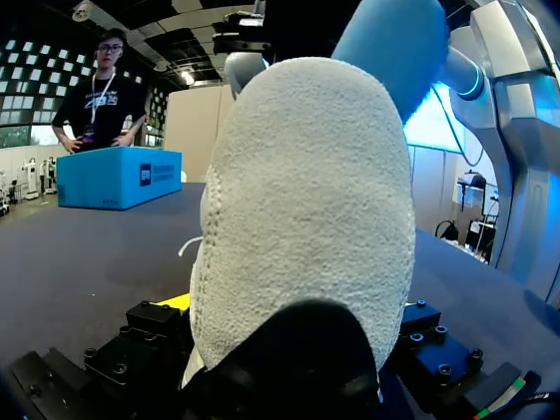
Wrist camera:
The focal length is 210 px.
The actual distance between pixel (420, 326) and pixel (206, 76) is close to 6.548 meters.
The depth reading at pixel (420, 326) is 0.062 meters.
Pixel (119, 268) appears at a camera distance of 0.159 meters.
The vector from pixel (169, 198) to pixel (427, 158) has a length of 2.618 meters.
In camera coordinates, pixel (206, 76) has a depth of 4.880 meters.
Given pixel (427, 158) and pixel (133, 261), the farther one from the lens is pixel (427, 158).
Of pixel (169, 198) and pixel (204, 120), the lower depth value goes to pixel (169, 198).
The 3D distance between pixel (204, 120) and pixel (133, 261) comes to 2.532 meters.
